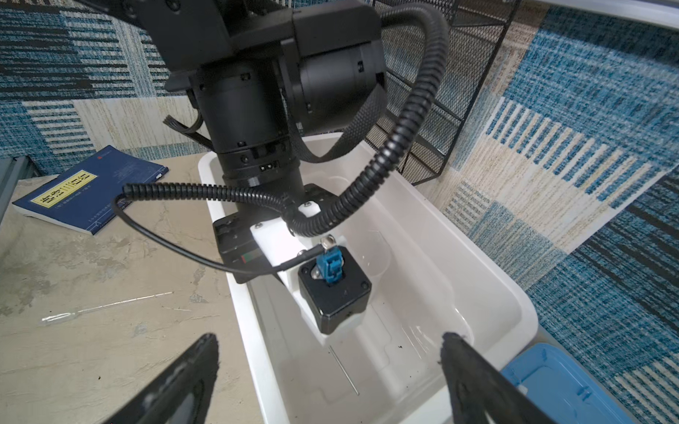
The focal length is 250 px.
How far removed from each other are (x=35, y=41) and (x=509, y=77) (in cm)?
79.7

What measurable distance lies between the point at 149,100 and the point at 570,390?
886 millimetres

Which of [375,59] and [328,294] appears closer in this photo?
[328,294]

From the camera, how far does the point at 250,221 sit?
0.19 meters

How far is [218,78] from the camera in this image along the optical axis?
0.474ft

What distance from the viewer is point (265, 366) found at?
0.16 meters

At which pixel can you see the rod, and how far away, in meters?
(344,371), 0.317 meters

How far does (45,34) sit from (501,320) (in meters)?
0.79

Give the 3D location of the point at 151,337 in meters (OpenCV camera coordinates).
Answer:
(-0.239, 0.148, 0.307)

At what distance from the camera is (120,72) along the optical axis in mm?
481

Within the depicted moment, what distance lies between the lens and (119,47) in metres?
0.46

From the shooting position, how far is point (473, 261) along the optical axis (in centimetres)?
29.7

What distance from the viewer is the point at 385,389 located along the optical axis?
31.2 centimetres

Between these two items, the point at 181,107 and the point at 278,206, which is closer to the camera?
the point at 278,206

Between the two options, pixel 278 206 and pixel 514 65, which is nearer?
pixel 278 206

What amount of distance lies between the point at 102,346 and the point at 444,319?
435 mm

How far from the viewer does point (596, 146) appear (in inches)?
13.58

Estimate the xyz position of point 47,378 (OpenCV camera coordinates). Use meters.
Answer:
(-0.322, 0.171, 0.263)
